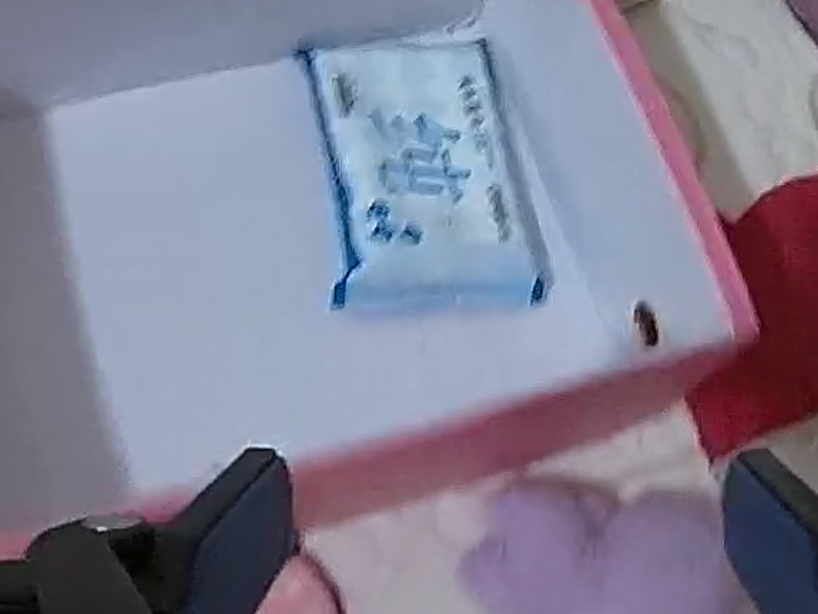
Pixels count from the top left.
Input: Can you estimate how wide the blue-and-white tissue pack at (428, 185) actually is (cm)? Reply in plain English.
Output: From the image, the width of the blue-and-white tissue pack at (428, 185) is estimated at 8cm.
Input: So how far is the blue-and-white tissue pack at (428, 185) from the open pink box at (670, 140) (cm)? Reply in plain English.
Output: The distance from the blue-and-white tissue pack at (428, 185) to the open pink box at (670, 140) is 11cm.
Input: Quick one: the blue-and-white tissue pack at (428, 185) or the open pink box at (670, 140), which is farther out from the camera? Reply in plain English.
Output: Looking at the open pink box at (670, 140) and the blue-and-white tissue pack at (428, 185), the one further back is the blue-and-white tissue pack.
